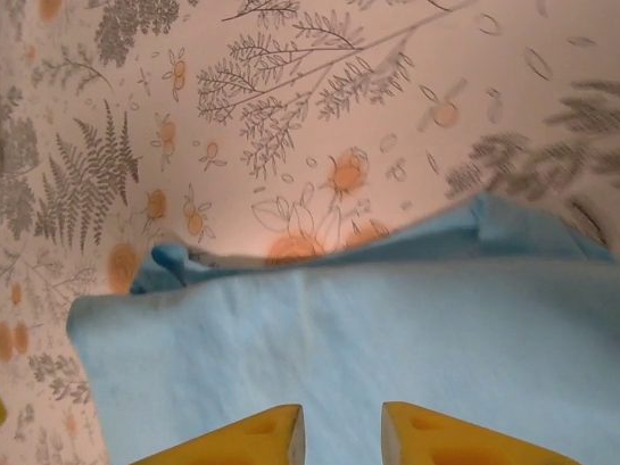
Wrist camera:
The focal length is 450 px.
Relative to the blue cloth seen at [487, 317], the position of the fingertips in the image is lower.
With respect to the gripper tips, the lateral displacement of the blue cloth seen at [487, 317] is 5 cm to the right.
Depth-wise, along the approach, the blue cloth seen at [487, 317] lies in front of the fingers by 5 cm.
